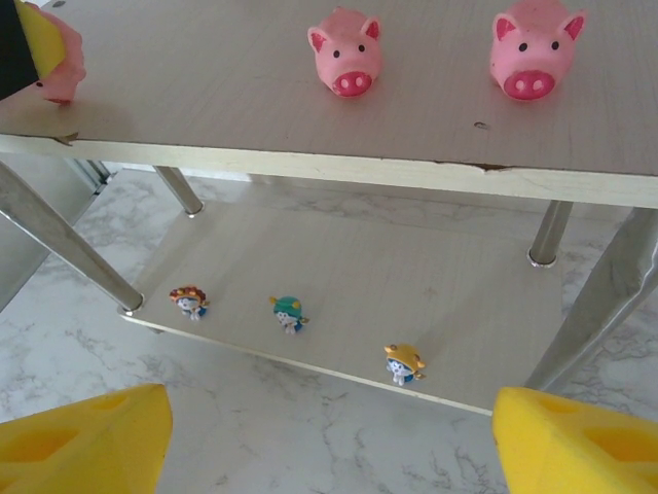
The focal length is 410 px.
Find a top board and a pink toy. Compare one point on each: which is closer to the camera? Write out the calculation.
Top board: pixel (199, 82), depth ≈ 23.0 cm
Pink toy: pixel (343, 41), depth ≈ 17.7 cm
Comparison: 17.7 < 23.0
Answer: pink toy
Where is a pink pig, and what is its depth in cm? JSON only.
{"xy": [60, 82], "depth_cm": 23.0}
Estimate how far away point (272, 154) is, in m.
0.18
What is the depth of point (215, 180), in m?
0.72
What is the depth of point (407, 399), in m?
0.44
